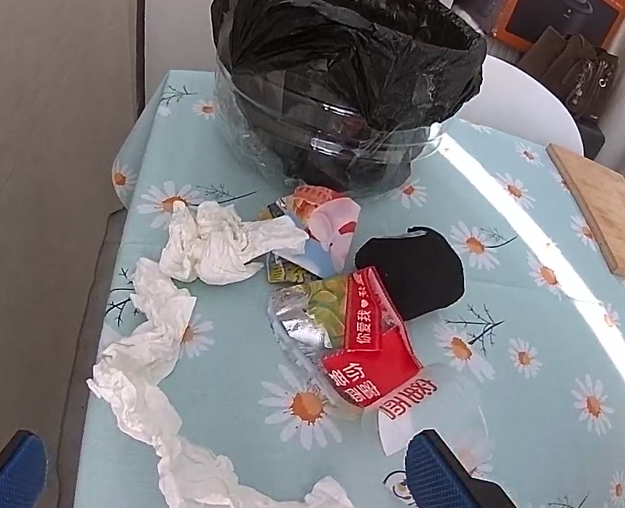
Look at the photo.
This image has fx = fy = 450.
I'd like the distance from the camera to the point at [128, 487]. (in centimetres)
23.0cm
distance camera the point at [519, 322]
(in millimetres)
406mm
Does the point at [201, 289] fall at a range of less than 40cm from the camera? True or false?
True
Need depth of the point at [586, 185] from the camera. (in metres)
0.610m
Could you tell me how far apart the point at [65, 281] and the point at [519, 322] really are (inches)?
30.6in
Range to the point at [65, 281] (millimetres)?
778mm
